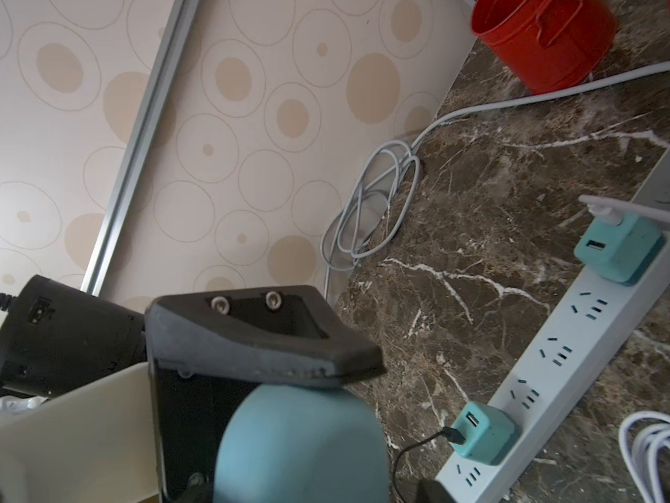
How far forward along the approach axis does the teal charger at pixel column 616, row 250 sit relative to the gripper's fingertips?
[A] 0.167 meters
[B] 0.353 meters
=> [A] 0.167 meters
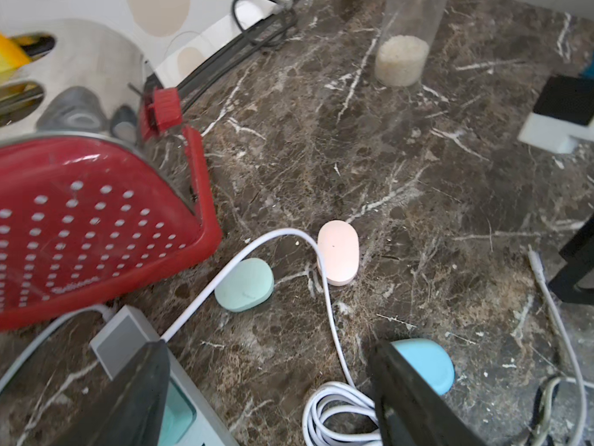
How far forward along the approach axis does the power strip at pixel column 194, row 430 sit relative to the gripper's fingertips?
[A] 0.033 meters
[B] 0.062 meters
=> [B] 0.062 meters
